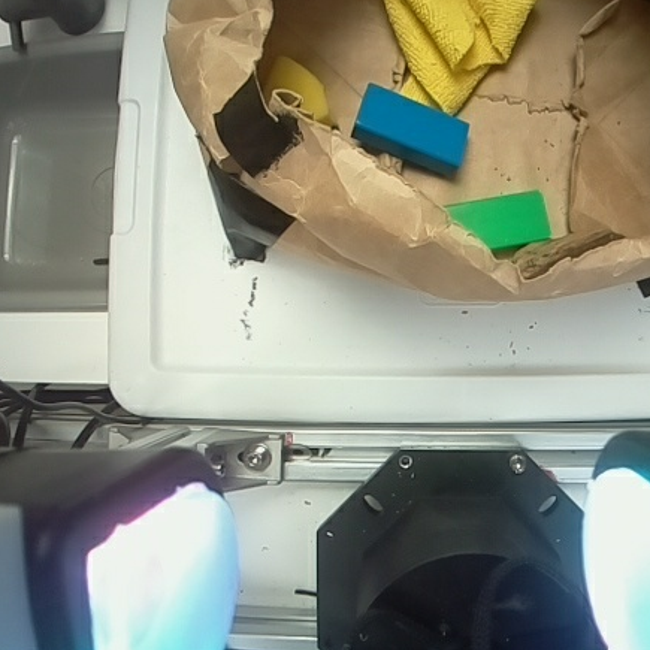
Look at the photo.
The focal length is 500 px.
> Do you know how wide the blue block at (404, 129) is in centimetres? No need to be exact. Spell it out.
Three centimetres.
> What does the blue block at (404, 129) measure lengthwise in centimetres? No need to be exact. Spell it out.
Six centimetres.
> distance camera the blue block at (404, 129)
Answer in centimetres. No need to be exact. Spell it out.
Twenty-six centimetres.
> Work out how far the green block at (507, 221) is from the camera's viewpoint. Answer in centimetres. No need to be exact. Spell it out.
Twenty-seven centimetres.
